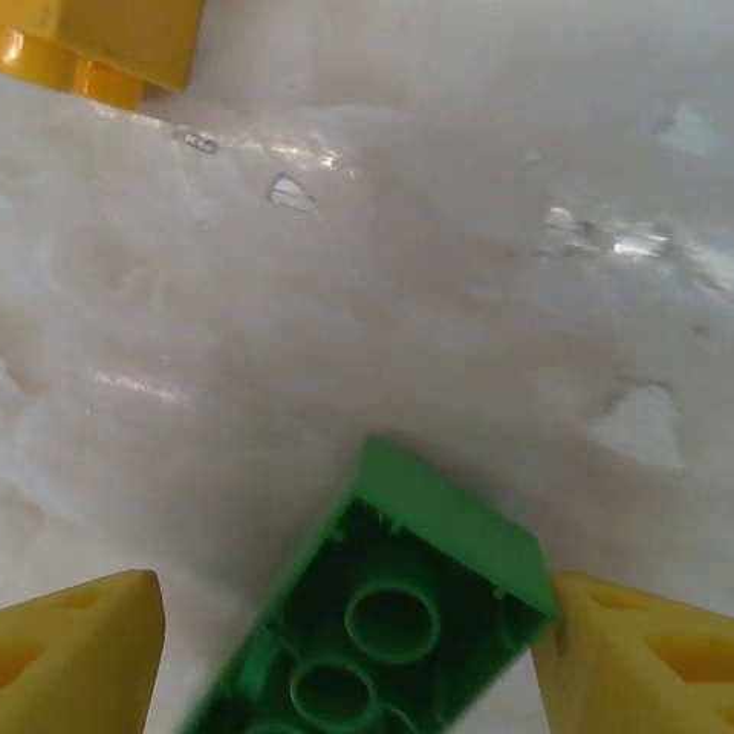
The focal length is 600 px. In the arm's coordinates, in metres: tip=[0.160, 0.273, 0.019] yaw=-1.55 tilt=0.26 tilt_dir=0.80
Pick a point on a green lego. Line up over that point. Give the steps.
Green lego: at (389, 627)
Going straight down, the gripper lands at: (346, 600)
Error right in the image ≈ 0.007 m
Error up in the image ≈ 0.003 m
Image right, in the arm's axes = (cos(yaw), sin(yaw)) = (cos(-1.55), sin(-1.55)) = (0.021, -1.000)
Image up, in the arm's axes = (-sin(yaw), cos(yaw)) = (1.000, 0.021)
Move = error right · image right + error up · image up = 0.007 · (0.021, -1.000) + 0.003 · (1.000, 0.021) = (0.003, -0.007) m
Target = tip + move = (0.160, 0.273) + (0.003, -0.007) = (0.163, 0.266) m
Distance to move = √(0.003² + (-0.007)²) = 0.008 m
Lined up already (within 0.02 m)? 0.008 < 0.02, so yes
